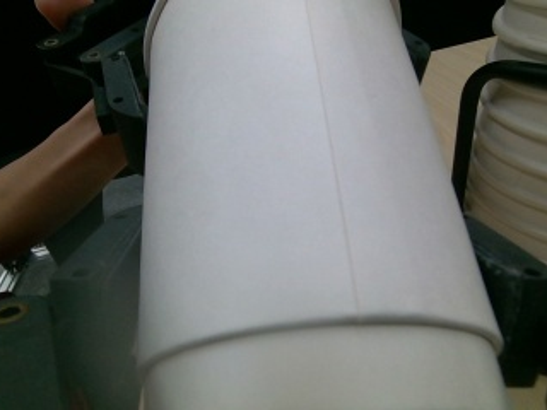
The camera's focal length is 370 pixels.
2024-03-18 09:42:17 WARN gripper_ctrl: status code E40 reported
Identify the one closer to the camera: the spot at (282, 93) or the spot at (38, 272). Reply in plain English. Comparing the spot at (282, 93) and the spot at (38, 272), the smaller distance from the camera belongs to the spot at (282, 93).
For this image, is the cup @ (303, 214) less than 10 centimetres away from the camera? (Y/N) Y.
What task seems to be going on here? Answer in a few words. handling stacked paper cups
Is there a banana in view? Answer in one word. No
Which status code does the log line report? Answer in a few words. E40
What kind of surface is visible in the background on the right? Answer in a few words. a light wood-look surface
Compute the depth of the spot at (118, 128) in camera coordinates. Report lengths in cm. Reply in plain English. The range from the camera to the spot at (118, 128) is 10.4 centimetres.
